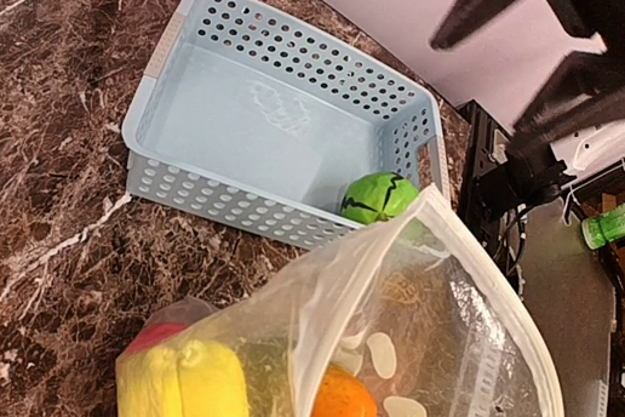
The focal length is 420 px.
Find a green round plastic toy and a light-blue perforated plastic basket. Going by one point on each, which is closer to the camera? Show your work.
Green round plastic toy: pixel (377, 198), depth ~ 35.4 cm
Light-blue perforated plastic basket: pixel (256, 116), depth ~ 41.7 cm
Compare the depths: 35.4 < 41.7
Answer: green round plastic toy
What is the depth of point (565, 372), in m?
0.527
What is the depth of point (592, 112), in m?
0.136
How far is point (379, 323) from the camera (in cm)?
20.8
